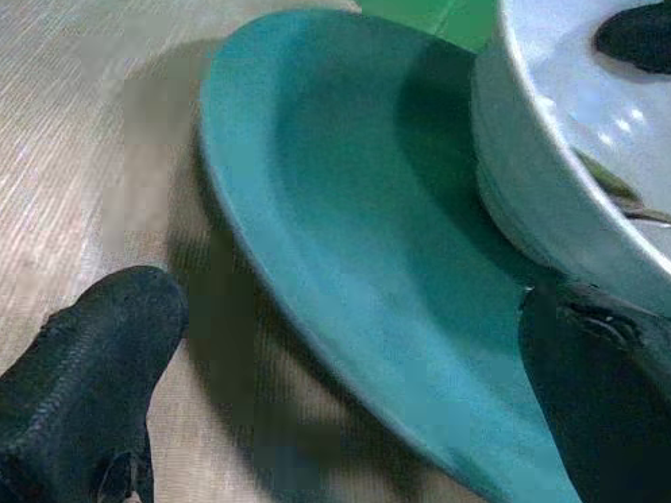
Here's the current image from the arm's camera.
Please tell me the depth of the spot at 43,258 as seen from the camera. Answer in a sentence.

It's 0.133 meters away.

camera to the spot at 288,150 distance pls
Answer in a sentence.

The spot at 288,150 sits about 0.177 meters away.

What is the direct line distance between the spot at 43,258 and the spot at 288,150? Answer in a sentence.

I get 0.080 meters.

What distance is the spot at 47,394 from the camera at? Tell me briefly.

Estimated at 0.060 meters.

